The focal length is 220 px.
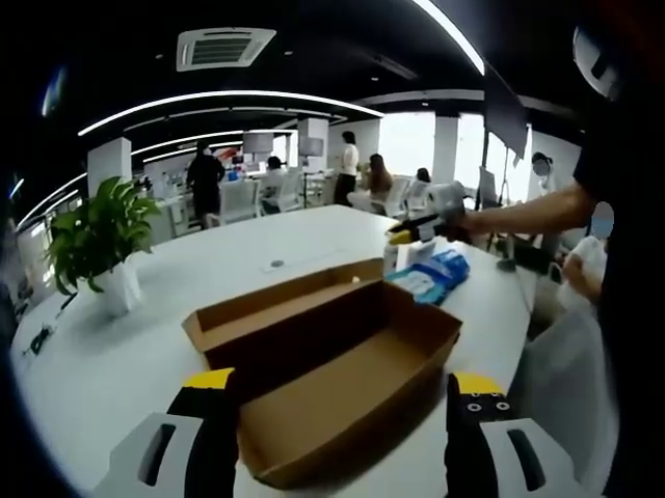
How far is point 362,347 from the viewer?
0.34 meters

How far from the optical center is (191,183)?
2.10 m

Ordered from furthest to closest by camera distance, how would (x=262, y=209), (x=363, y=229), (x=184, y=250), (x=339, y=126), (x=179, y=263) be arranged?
(x=339, y=126) > (x=262, y=209) > (x=363, y=229) > (x=184, y=250) > (x=179, y=263)

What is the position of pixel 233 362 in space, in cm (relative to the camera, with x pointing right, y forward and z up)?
(-13.3, 22.4, -11.2)

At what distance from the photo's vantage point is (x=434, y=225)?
422mm

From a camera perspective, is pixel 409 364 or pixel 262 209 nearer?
pixel 409 364

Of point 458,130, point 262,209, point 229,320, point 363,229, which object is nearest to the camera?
point 229,320

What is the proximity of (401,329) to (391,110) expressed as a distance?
557.0 centimetres

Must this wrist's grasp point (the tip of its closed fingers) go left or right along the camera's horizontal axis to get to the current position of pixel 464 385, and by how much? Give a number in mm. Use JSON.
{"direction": "right", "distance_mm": 63}

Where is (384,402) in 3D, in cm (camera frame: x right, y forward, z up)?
(3.7, 16.8, -11.7)

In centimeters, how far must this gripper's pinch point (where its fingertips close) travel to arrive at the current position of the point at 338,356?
21.2

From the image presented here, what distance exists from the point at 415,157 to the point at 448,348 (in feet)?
16.70

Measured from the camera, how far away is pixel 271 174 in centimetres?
252.3

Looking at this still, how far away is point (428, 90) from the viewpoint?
270.9 cm

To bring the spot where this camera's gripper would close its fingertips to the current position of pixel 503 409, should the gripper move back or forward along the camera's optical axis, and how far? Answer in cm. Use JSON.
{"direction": "back", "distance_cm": 6.4}

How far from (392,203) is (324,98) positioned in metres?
3.06

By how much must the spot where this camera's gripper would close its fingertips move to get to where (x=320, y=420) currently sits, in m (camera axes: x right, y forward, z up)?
(-0.025, 0.097, -0.133)

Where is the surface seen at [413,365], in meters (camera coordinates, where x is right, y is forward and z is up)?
(0.106, 0.303, -0.147)

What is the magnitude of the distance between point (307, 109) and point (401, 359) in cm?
587.3

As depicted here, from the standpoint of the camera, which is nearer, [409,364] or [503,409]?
[503,409]

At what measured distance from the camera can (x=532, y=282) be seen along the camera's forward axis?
1.818ft

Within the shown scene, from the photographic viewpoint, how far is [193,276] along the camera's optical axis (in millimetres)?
500

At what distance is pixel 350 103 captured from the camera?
3.98 metres

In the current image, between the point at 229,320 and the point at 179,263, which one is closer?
the point at 229,320

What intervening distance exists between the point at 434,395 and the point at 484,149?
1140 mm

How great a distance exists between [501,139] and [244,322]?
1142mm

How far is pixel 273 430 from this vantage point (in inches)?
7.93
